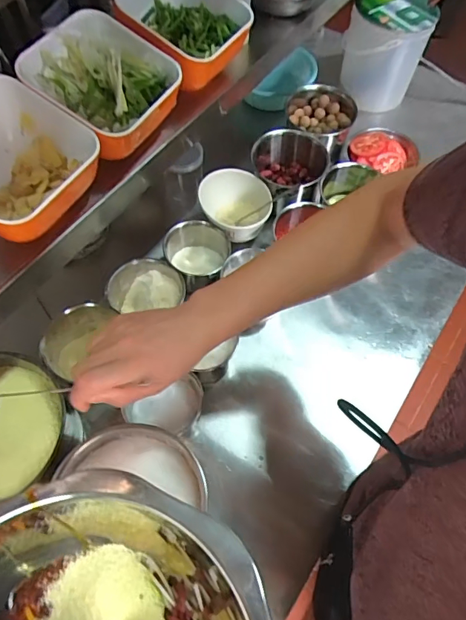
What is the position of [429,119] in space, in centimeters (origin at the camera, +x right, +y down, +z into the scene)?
(48.8, -47.4, 111.2)

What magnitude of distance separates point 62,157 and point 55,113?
55mm

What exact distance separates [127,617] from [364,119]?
108.5 cm

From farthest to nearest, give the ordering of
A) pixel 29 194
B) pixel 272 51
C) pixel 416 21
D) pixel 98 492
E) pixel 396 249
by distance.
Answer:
pixel 416 21
pixel 272 51
pixel 29 194
pixel 396 249
pixel 98 492

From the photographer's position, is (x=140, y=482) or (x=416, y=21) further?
(x=416, y=21)

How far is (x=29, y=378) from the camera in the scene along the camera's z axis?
67.6 cm

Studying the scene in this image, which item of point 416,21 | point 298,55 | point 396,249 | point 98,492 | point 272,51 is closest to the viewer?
point 98,492

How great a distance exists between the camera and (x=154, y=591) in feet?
1.48

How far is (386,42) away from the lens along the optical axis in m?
0.95

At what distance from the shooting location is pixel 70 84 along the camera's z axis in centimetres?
57.9

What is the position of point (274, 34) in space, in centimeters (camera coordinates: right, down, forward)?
(7.0, -46.3, 75.8)

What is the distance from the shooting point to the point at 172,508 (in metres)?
0.41

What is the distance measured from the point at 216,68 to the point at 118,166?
0.659ft

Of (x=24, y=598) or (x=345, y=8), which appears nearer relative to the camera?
(x=24, y=598)

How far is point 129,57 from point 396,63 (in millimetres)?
719

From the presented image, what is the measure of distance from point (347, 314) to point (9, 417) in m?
0.58

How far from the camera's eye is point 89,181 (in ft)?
1.76

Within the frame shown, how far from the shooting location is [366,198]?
0.46 metres

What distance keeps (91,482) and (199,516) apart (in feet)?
0.37

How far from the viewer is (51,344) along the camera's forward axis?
75.2 cm

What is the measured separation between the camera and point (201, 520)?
40.3 cm

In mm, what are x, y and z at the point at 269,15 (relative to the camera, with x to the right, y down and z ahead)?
(61, -492, 753)

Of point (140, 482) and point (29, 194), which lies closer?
point (140, 482)
